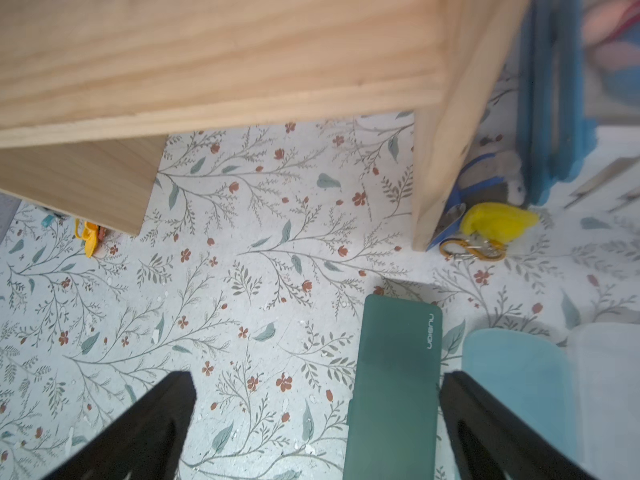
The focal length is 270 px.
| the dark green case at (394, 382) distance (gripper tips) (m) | 0.16 |
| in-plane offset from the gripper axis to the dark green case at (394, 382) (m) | 0.06 to the right, then 0.12 down |
